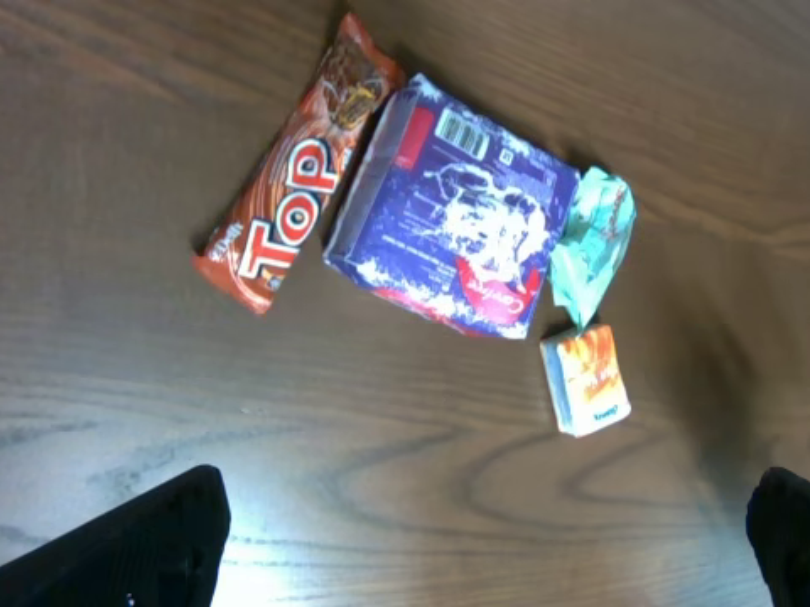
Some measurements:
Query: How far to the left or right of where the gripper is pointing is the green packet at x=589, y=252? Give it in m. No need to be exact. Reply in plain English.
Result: Seen from the wrist camera, the green packet at x=589, y=252 is offset from the fingertips by 0.07 m to the right.
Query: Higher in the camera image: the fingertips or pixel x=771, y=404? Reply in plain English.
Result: In the camera image, pixel x=771, y=404 appears higher than the fingertips.
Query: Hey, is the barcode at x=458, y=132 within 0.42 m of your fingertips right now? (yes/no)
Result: yes
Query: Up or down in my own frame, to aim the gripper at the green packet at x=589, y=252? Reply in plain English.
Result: For pointing at the green packet at x=589, y=252, the required vertical shift in the gripper's frame is down.
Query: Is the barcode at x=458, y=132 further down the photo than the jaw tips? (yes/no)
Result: No.
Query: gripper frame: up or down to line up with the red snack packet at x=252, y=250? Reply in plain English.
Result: To aim directly at the red snack packet at x=252, y=250, the end effector must shift, in its own frame, down.
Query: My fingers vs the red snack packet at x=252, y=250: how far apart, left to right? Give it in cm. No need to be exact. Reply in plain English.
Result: Taken left-right from the claw, the red snack packet at x=252, y=250 is located 13 cm to the left.
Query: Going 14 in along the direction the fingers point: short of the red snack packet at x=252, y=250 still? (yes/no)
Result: no
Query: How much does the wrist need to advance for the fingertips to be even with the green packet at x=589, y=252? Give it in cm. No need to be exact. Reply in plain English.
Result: For the fingertips to be even with the green packet at x=589, y=252, the arm must advance 29 cm.
